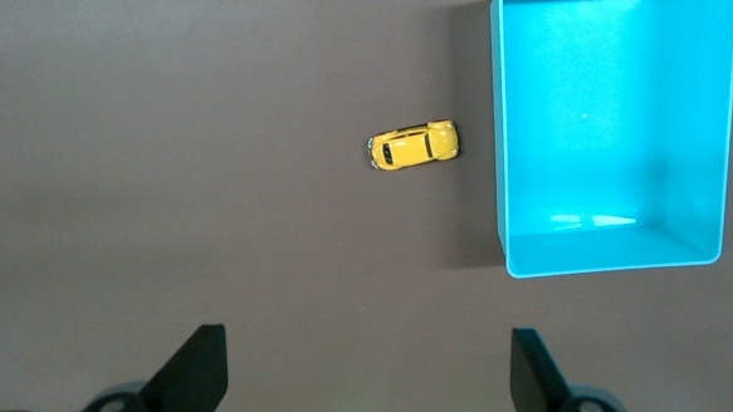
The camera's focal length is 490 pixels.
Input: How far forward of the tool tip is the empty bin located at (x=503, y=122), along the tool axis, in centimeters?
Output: Roughly 34.6 cm
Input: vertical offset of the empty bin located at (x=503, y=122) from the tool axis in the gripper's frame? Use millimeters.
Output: 62 mm up
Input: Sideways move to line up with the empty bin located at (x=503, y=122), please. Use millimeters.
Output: 115 mm to the right
